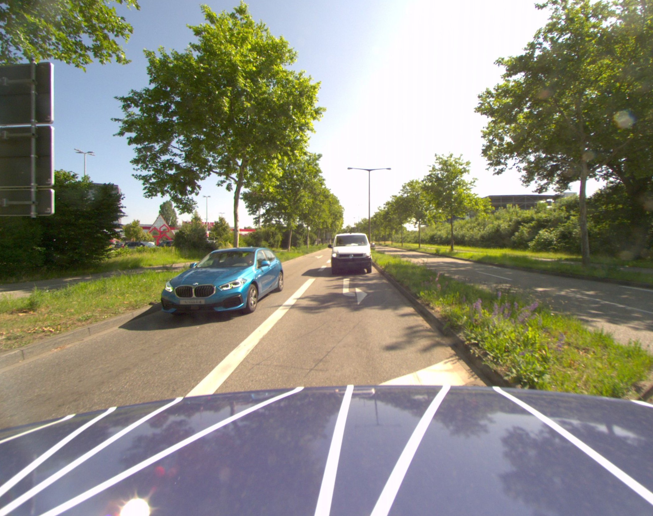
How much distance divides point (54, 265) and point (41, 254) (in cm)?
114

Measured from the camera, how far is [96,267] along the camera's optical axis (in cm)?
1617

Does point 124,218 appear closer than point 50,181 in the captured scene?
No

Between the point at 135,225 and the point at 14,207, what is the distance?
56.3 meters

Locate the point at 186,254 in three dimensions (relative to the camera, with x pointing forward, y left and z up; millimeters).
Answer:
(25513, 11779, 336)

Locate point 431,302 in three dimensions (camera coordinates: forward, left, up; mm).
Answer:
(6289, -2392, -1009)

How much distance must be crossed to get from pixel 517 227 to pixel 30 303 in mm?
46736

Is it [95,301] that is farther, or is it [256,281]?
[95,301]

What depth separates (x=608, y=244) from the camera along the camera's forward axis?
2323 centimetres

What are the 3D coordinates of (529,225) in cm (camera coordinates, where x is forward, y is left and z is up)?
(3734, -2863, 445)

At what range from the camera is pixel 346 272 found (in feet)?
47.6

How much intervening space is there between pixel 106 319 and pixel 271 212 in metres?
21.2

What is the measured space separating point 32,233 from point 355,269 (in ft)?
44.7

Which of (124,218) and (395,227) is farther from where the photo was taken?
(395,227)

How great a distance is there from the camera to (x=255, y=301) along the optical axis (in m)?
6.82

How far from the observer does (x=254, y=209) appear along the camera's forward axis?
92.2 feet

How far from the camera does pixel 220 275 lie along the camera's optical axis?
22.0ft

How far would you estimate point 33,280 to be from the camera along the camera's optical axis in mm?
13117

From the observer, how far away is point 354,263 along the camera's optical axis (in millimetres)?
12509

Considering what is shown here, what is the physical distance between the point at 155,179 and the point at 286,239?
4546cm

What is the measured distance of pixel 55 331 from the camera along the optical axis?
571cm

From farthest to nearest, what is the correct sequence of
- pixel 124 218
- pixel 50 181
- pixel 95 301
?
1. pixel 124 218
2. pixel 95 301
3. pixel 50 181

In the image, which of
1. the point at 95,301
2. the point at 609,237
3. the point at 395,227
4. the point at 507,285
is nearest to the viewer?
the point at 95,301
